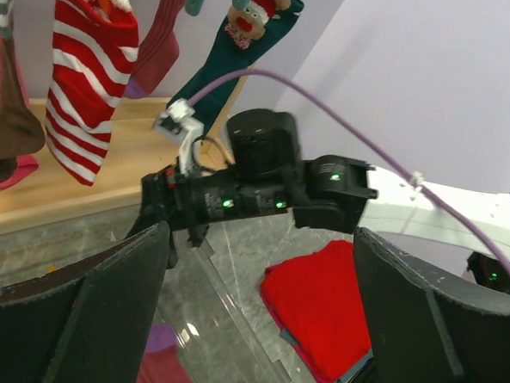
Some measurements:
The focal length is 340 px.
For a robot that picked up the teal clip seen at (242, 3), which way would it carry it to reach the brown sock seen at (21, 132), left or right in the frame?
left
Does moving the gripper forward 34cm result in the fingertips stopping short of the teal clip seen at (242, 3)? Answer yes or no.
no
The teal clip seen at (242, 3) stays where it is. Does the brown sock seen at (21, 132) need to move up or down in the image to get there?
up
